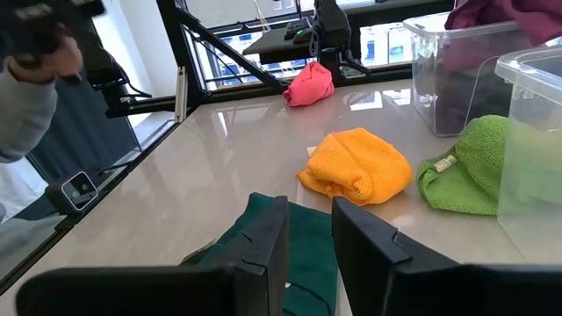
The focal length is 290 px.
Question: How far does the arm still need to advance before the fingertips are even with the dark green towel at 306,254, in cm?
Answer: Approximately 11.2cm.

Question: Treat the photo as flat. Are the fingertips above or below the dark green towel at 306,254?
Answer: Above.

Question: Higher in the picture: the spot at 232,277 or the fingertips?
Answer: The fingertips.

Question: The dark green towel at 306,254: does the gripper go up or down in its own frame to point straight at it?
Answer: Down.

